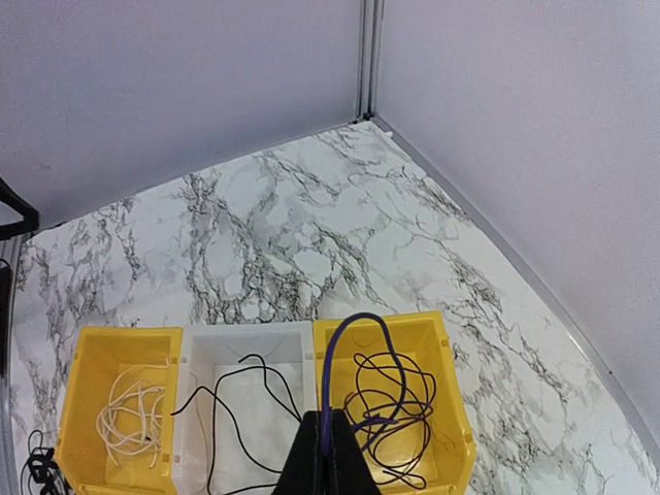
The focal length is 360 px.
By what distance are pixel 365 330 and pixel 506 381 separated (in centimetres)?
18.6

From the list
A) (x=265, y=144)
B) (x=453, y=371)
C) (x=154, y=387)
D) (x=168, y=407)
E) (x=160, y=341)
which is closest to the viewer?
(x=168, y=407)

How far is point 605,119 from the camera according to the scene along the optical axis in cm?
27.0

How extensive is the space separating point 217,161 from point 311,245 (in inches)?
12.17

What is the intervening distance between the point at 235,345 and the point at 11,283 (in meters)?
0.45

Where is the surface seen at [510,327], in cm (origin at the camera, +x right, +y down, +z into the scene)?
(23.0, 10.0, 38.3)

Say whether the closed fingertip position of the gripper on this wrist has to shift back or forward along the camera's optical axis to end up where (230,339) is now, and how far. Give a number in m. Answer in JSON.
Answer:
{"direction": "forward", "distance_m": 0.215}

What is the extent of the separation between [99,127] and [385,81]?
20.70 inches

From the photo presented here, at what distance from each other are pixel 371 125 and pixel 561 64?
1.300 ft

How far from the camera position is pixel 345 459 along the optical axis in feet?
0.22

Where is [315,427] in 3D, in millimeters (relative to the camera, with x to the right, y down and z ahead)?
(-2, 45, 81)

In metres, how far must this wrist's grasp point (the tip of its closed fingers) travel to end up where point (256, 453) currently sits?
0.27

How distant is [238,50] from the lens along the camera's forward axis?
519 millimetres

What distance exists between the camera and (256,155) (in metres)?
0.60

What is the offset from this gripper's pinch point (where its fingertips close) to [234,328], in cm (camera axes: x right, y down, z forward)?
(-7.9, 2.3, 21.3)

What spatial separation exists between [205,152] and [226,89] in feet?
0.43

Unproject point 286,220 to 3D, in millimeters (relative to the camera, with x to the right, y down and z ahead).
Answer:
(-49, -35, 498)

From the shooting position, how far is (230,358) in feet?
1.10

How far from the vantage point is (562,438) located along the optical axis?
29.0 cm

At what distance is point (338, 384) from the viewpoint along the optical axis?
1.137ft

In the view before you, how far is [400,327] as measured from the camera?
313 mm

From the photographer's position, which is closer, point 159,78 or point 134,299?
point 134,299

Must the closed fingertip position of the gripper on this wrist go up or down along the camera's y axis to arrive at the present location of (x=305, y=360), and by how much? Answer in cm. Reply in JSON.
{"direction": "down", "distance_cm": 4.5}

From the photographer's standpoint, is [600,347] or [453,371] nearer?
[453,371]

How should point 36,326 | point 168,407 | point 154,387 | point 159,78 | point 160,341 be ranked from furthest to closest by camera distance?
point 159,78, point 36,326, point 154,387, point 160,341, point 168,407

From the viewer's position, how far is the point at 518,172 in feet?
1.37

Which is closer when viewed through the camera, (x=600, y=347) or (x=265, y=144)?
(x=600, y=347)
